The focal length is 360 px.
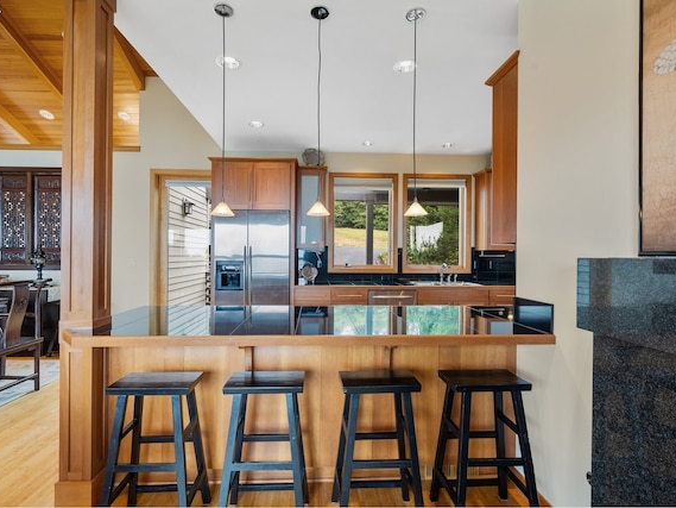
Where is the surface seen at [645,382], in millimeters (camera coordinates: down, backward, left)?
(375, -1072, -897)

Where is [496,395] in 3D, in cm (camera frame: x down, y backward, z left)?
(72, -184, -80)

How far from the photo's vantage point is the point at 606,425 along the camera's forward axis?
3.87 feet

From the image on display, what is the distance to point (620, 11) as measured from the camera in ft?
4.43

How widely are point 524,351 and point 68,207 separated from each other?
2.56m

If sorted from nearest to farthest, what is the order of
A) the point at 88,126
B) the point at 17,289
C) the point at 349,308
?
the point at 88,126 < the point at 349,308 < the point at 17,289

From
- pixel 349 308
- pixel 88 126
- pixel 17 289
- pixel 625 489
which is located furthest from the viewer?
pixel 17 289

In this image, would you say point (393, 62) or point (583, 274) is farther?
point (393, 62)

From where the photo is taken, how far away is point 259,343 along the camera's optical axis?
1.61 m

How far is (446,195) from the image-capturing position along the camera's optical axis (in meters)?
5.10

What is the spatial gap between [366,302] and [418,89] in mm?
2360

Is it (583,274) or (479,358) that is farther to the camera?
(479,358)

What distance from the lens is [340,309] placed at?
2.42 m

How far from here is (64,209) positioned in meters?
1.84

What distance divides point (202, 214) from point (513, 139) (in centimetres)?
573

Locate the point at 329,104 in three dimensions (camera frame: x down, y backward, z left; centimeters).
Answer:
(-138, -329, 8)

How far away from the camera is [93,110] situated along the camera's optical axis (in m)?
1.83

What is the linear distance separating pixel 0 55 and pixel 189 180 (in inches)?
89.5

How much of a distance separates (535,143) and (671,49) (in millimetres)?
785

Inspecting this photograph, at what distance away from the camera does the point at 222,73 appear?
2.73m

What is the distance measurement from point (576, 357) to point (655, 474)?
606 millimetres

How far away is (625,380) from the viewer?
44.7 inches

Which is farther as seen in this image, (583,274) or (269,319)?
(269,319)
